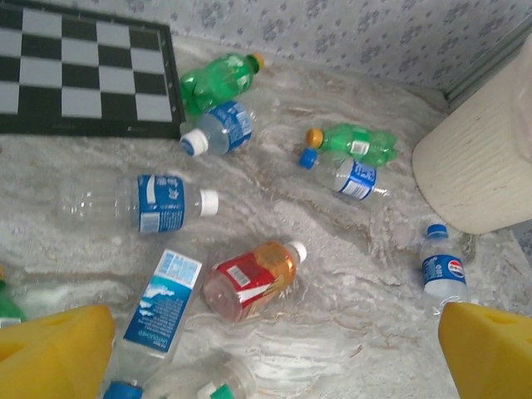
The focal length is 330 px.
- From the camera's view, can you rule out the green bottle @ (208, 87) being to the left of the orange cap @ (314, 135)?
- No
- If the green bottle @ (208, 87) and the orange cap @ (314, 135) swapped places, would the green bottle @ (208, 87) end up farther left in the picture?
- No
